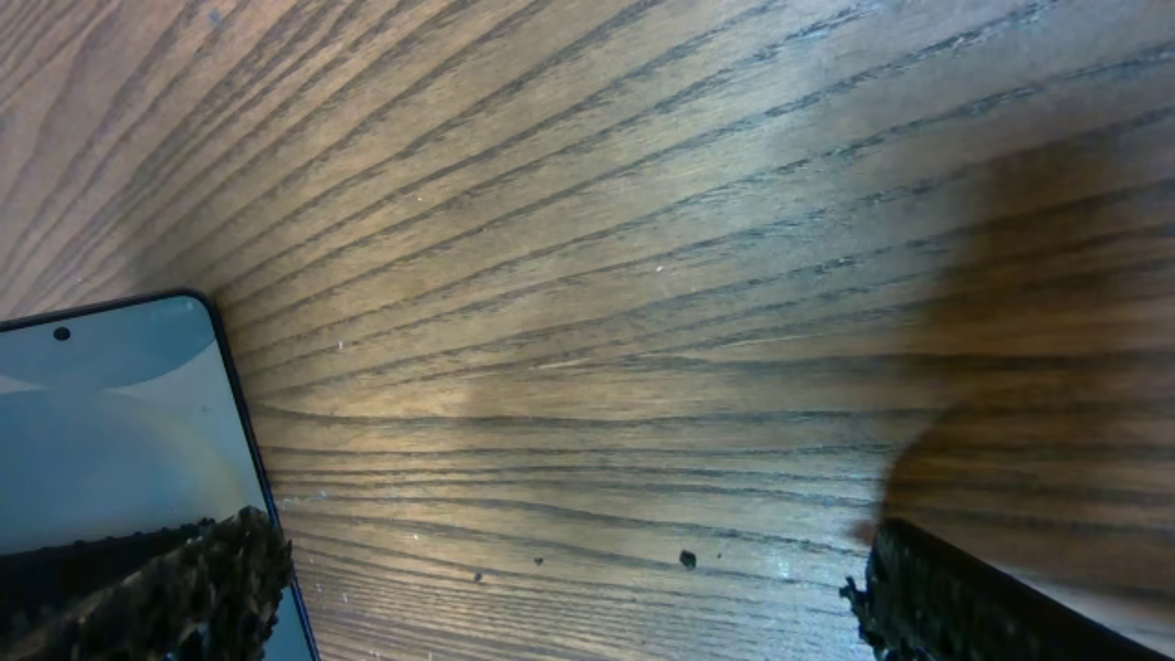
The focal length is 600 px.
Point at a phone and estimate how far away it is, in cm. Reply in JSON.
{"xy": [129, 447], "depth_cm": 16.4}
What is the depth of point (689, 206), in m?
0.102
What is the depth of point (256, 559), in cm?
8.5
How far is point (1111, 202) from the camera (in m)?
0.076
